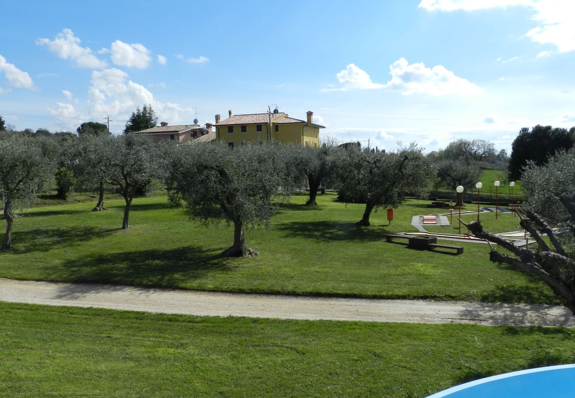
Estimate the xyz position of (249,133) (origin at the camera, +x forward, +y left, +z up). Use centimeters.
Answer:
(6662, 633, 1087)

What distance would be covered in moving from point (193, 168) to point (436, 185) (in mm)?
43466

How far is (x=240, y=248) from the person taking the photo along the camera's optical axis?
20.3 metres

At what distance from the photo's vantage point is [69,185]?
41750 millimetres

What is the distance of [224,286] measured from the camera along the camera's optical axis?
51.3 feet

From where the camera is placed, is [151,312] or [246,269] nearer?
[151,312]

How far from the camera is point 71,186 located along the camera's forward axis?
41.9m

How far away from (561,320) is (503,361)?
445cm

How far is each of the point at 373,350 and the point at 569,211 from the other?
211 inches

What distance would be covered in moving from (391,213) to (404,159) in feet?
16.7

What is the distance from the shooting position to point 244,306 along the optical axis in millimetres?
13727

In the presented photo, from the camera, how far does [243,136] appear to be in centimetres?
6675

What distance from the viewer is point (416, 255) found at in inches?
813

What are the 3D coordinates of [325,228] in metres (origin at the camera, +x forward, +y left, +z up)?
(28.73, -2.73, -2.13)

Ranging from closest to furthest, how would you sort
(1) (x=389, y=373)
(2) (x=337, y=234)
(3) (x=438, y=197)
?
(1) (x=389, y=373) < (2) (x=337, y=234) < (3) (x=438, y=197)

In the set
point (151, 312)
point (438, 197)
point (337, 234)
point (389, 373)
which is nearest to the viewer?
point (389, 373)

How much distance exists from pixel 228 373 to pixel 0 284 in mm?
12622

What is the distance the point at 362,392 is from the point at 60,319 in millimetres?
9565

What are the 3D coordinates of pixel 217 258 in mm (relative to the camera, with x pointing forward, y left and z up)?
(19984, 3480, -2953)

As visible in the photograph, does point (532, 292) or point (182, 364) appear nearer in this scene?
point (182, 364)

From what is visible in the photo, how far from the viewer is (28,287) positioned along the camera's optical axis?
15.9 m

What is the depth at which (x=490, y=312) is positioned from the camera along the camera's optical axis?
12945mm

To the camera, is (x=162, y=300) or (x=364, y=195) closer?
(x=162, y=300)
